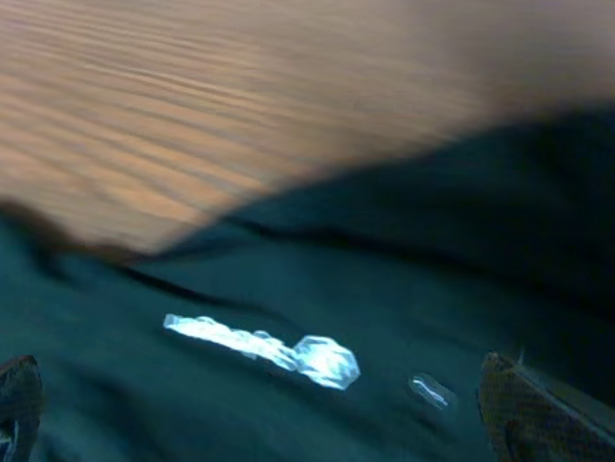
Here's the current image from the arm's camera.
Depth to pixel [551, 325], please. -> 24.3 centimetres
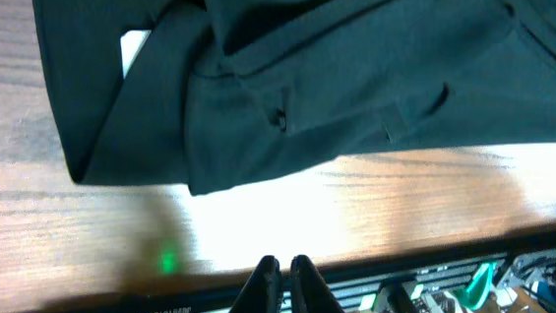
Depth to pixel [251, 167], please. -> 22.8 centimetres
